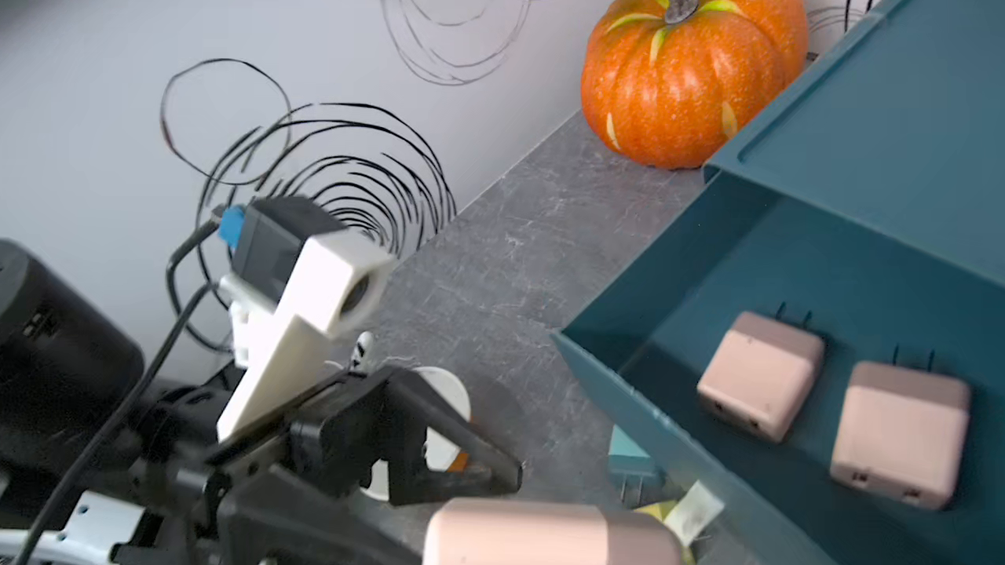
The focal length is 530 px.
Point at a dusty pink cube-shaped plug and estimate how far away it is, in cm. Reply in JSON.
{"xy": [767, 361], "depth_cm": 23.9}
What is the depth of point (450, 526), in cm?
9.0
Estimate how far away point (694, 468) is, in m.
0.210
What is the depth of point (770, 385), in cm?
23.4
